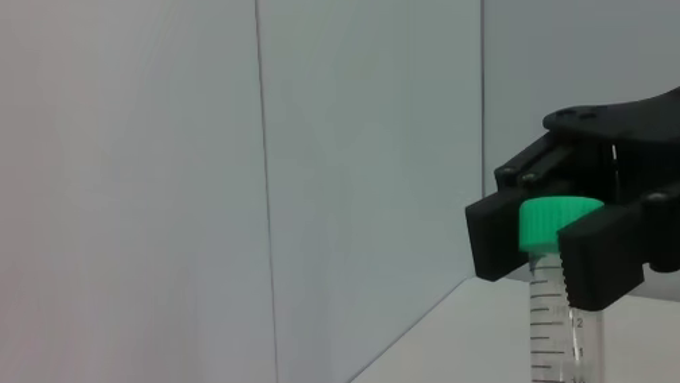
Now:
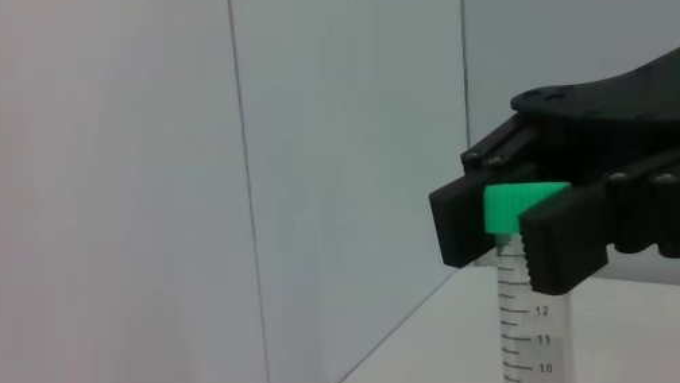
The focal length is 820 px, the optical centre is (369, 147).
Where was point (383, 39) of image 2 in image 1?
[406, 45]
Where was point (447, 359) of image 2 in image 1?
[455, 366]
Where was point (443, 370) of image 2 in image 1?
[450, 377]
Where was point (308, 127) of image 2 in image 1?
[328, 129]
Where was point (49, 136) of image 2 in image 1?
[76, 127]
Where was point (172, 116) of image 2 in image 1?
[196, 112]
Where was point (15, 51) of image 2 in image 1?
[48, 42]
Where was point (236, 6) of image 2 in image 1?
[264, 6]
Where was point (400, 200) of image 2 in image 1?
[415, 205]
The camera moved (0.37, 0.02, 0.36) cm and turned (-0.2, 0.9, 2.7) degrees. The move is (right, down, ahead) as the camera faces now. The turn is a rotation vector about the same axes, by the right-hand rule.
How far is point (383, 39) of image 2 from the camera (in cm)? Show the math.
In image 1: (406, 45)
Lens distortion: small
Corrected for the turn = (406, 45) rotated by (0.2, -0.9, -2.7) degrees = (388, 41)
Disparity in x = 388 − 383 = 5 px, too small to triangulate
Estimated depth ≈ 68.3 cm
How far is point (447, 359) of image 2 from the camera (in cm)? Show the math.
In image 1: (455, 366)
Lens distortion: small
Corrected for the turn = (455, 366) rotated by (0.2, -0.9, -2.7) degrees = (452, 359)
Disparity in x = 452 − 447 = 5 px, too small to triangulate
Estimated depth ≈ 66.4 cm
